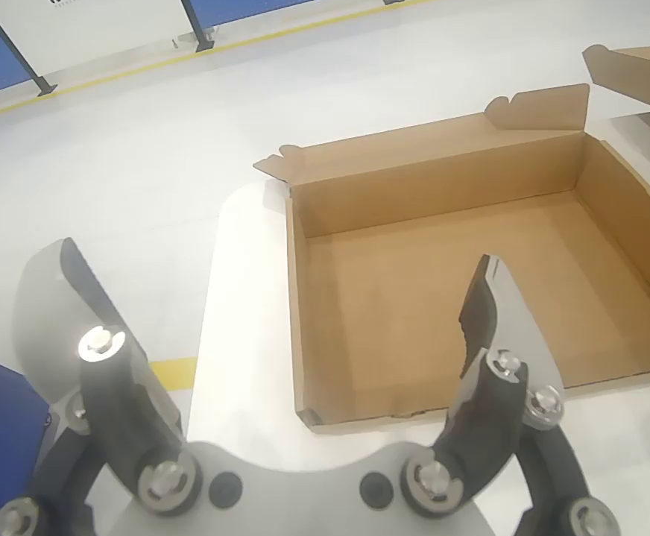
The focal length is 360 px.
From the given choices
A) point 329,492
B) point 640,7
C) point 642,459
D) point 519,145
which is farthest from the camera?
point 640,7

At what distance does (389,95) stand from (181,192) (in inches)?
47.95

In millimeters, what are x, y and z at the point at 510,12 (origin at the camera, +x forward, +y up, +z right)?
(2241, 1690, 1236)

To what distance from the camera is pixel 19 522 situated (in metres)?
0.06

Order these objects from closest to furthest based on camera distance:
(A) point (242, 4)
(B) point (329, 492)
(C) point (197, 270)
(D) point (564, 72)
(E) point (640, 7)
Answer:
(B) point (329, 492), (C) point (197, 270), (D) point (564, 72), (E) point (640, 7), (A) point (242, 4)

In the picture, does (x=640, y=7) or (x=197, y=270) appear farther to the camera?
(x=640, y=7)

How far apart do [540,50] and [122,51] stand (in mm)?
3211

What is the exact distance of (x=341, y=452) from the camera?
291mm

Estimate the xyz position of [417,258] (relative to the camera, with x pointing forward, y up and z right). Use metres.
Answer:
(0.380, 0.010, 0.096)

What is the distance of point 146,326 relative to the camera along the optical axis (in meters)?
1.29

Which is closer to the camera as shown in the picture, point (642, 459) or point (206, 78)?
point (642, 459)

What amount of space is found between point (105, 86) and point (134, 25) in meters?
0.55

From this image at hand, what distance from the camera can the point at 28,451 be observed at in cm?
98.9

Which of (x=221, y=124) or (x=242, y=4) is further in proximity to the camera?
(x=242, y=4)

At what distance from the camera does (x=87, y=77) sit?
9.417 ft

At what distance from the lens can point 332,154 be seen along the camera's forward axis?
0.56m

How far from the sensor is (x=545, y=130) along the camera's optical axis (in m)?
0.40

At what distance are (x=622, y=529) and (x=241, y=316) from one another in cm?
33.9

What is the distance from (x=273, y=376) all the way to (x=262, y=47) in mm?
2907

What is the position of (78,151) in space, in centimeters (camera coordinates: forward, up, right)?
(214.3, 74.9, -159.8)

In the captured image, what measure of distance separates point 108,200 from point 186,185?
448 mm

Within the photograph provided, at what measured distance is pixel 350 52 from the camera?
227.2cm

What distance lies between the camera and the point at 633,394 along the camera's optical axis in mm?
278
